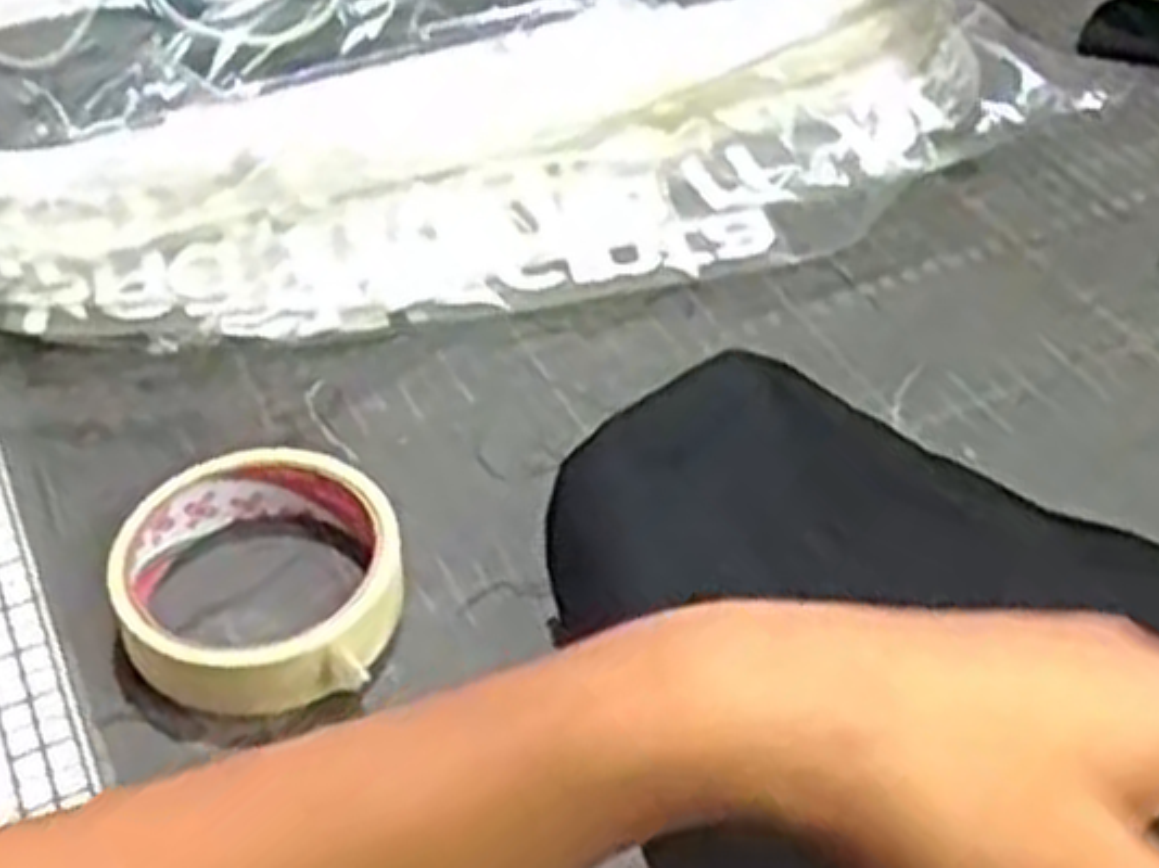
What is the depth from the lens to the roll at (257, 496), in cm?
51.3
